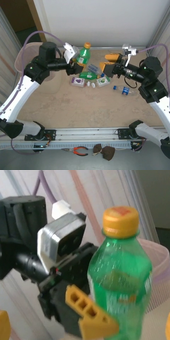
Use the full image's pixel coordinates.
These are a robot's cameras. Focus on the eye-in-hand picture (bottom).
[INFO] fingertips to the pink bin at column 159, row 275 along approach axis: 12in
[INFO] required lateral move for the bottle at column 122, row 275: Right
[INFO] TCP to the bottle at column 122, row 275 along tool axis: 3in
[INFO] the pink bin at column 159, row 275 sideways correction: 6in right
